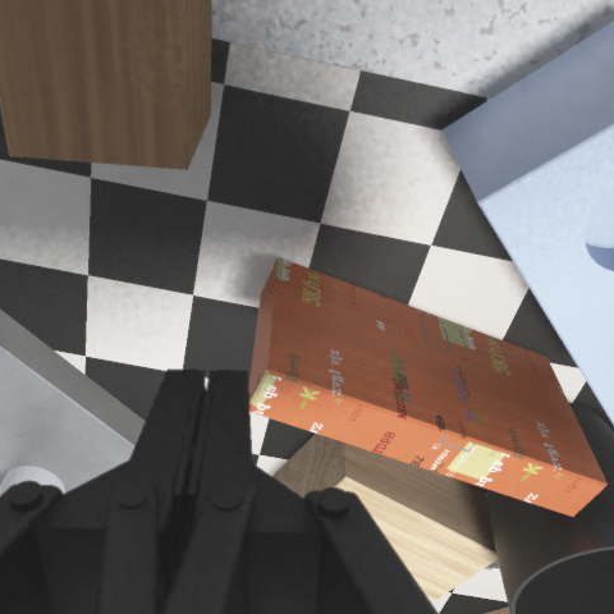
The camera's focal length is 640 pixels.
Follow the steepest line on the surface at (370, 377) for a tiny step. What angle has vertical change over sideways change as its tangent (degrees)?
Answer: Around 90 degrees.
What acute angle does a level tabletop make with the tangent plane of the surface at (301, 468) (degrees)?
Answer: Around 90 degrees.
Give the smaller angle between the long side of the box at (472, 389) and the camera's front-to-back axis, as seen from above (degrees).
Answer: Around 67 degrees.
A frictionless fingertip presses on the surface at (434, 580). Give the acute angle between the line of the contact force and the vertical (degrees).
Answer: Around 0 degrees.
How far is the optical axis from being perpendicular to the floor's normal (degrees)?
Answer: Around 56 degrees.
